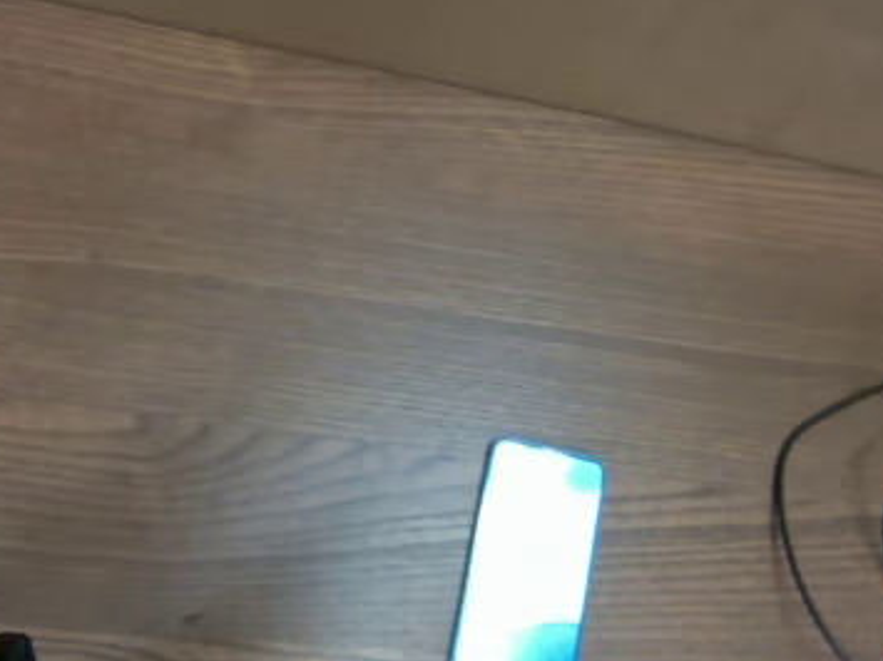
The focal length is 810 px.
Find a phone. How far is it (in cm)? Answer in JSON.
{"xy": [533, 542], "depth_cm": 49.3}
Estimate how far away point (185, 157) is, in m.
0.504
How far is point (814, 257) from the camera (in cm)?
59.4
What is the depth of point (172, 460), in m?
0.464
